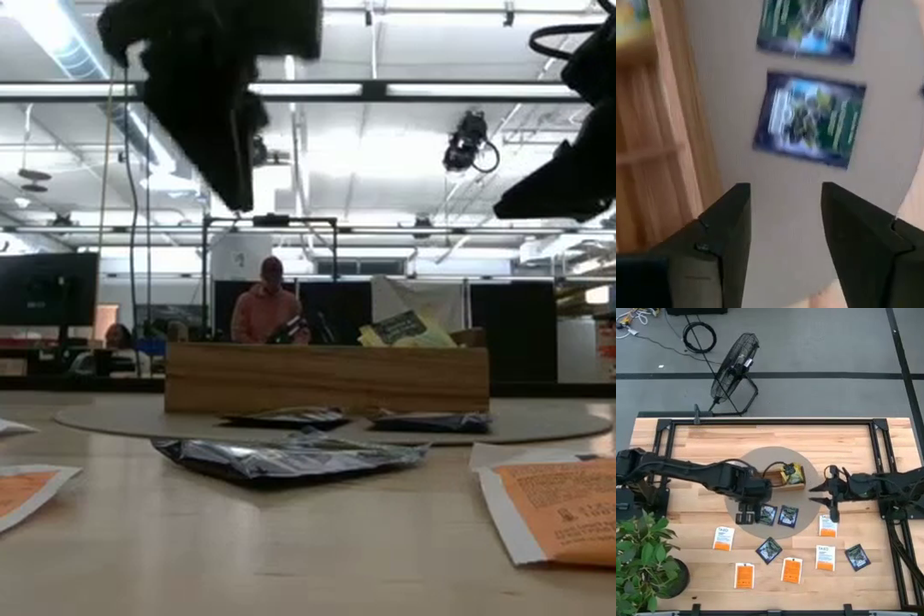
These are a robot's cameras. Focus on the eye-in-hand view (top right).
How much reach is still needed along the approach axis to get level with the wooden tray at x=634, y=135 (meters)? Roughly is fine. 0.14 meters
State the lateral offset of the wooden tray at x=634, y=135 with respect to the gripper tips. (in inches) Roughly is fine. 5 inches to the left
